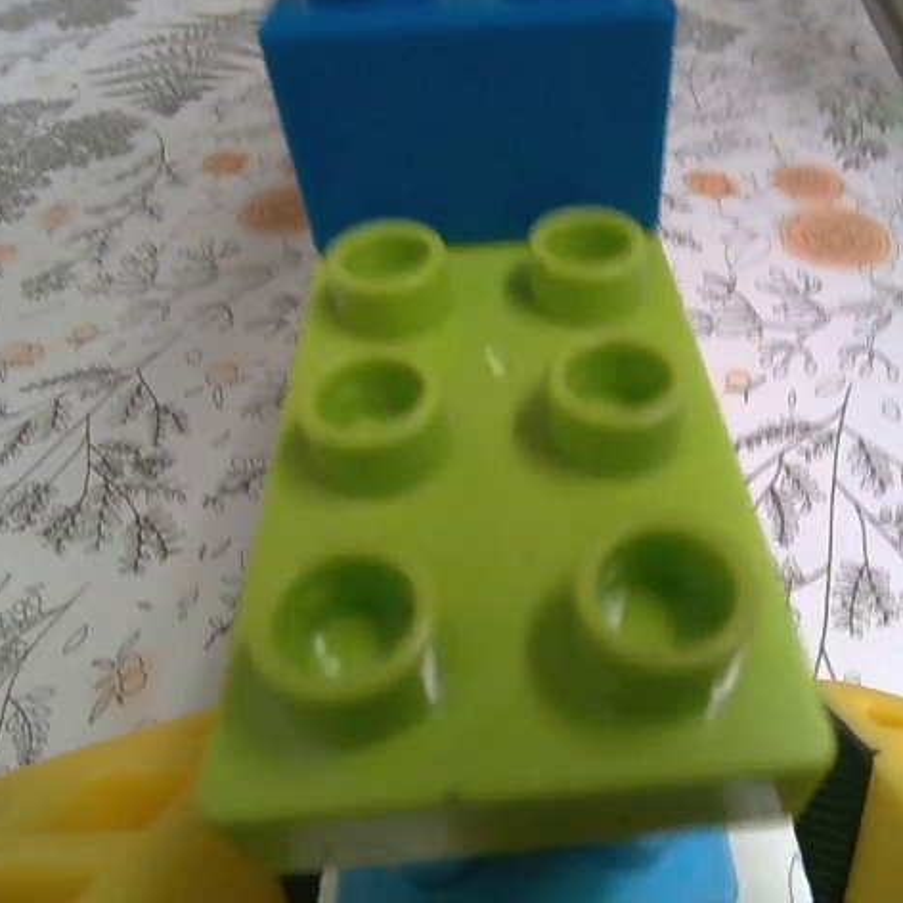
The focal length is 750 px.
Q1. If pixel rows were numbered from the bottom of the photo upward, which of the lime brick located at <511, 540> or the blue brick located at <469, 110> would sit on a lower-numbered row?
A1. the lime brick

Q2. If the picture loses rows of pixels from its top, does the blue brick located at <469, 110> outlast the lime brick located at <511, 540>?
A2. no

